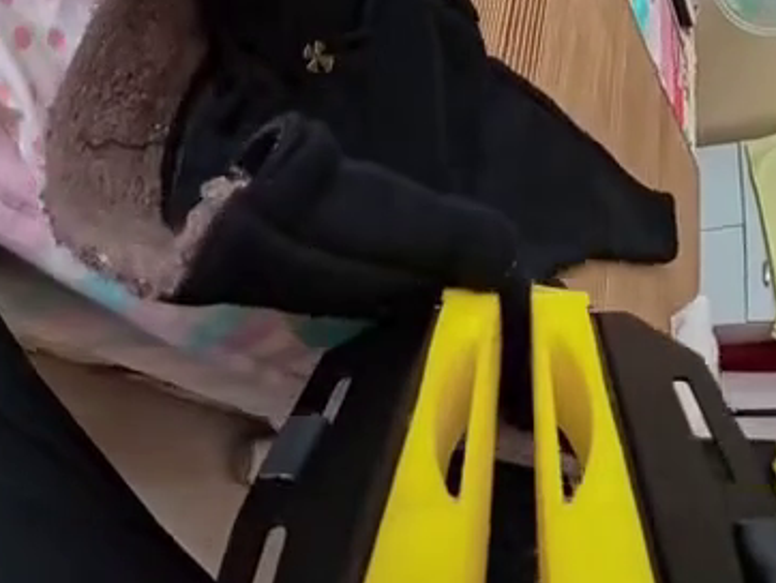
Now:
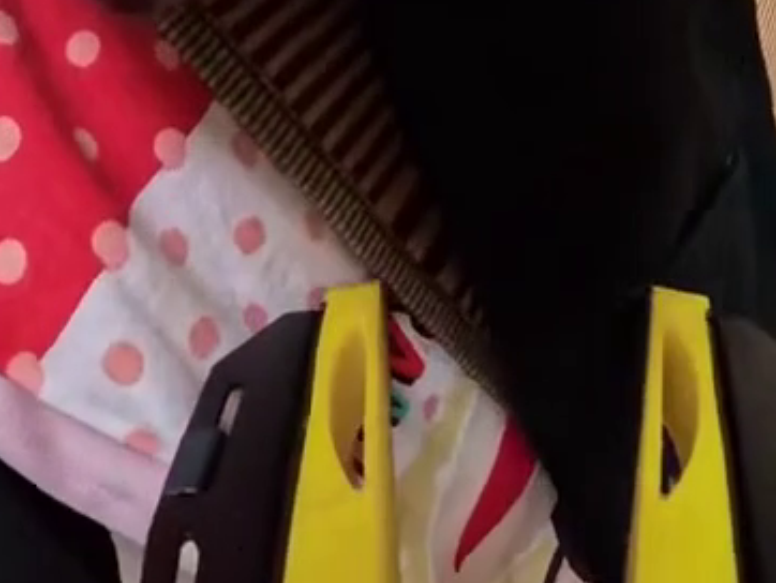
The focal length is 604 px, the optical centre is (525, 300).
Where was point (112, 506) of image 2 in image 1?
out of view
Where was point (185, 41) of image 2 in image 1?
out of view
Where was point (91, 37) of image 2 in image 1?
out of view
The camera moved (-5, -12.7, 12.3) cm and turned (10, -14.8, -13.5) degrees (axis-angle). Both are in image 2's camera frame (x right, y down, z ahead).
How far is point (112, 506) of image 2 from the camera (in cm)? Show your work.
Match in image 1: out of view, so can't triangulate
Depth by eye ≈ 15.8 cm
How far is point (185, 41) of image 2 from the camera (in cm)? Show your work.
Match in image 1: out of view, so can't triangulate
Depth by eye ≈ 13.2 cm
